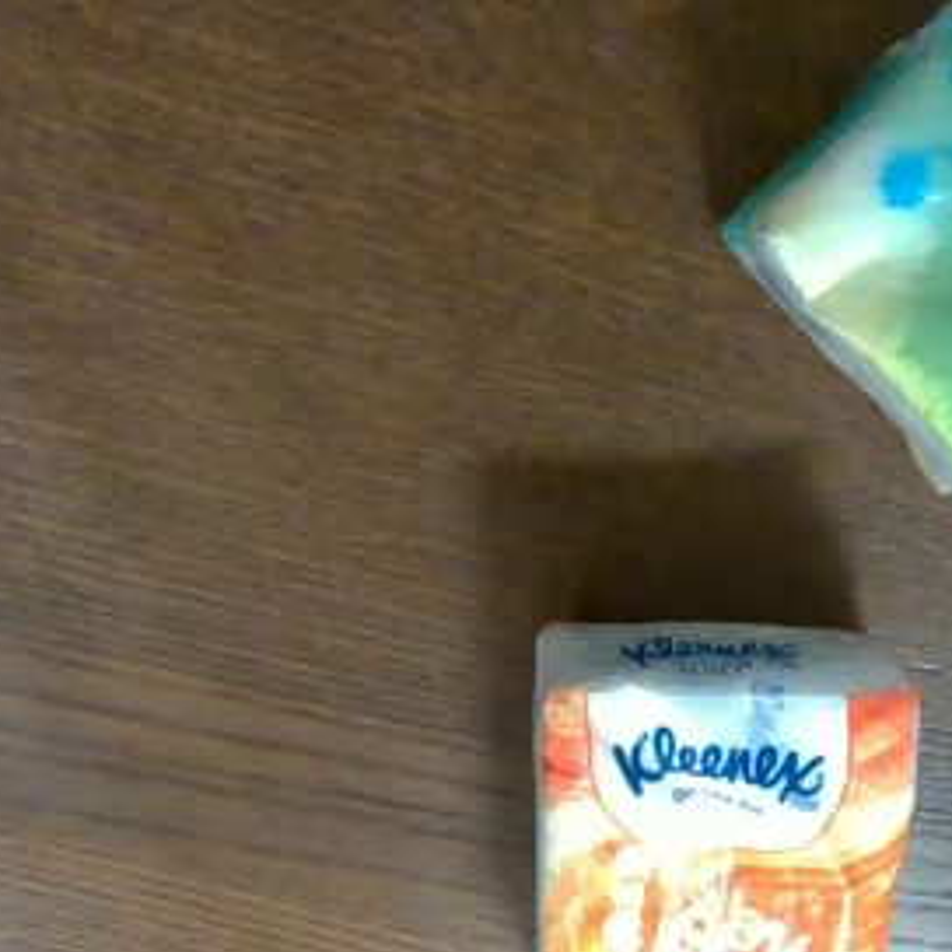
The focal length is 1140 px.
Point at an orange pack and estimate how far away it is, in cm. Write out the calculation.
Position in the image: (729, 733)
Endpoints: (540, 861), (897, 861)
Size in pixels = 897 - 540 = 357 px
Physical size ≈ 5.0 cm
Distance = focal length · physical size / size in pixels = 1140 · 5.0 / 357 = 16.0 cm
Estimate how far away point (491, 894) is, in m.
0.200
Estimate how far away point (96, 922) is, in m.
0.204
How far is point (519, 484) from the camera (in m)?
0.173
